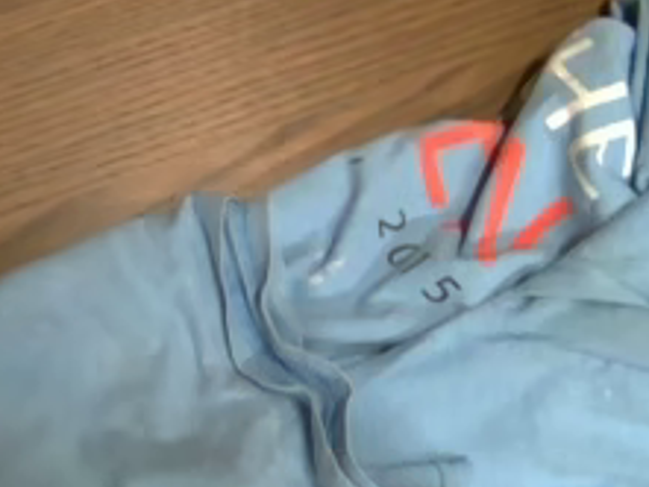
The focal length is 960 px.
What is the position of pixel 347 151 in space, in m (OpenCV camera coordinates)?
(0.008, -0.038, 0.411)

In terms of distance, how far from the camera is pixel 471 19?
43.9 centimetres

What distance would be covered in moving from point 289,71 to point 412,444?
0.536 ft

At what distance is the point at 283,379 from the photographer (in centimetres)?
37.6

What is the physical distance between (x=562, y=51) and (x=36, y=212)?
0.220 meters

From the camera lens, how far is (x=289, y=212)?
0.402m

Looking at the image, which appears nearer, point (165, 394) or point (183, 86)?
point (165, 394)

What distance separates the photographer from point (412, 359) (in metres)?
0.389

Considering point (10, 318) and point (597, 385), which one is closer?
point (10, 318)

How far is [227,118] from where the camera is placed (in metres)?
0.409

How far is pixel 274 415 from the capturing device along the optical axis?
0.365m

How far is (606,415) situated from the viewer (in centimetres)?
40.5

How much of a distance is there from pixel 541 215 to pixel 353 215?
0.241 feet

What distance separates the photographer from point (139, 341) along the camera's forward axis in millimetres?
371

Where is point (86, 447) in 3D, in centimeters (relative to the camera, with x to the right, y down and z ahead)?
(-9.2, 8.0, 36.0)

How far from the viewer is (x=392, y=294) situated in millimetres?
400

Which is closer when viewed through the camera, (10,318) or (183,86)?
(10,318)

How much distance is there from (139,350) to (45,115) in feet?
0.351

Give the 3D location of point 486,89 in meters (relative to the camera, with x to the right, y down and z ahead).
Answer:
(0.065, -0.064, 0.437)

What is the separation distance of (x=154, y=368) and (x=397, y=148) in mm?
134

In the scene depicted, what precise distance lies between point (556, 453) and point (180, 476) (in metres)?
0.155
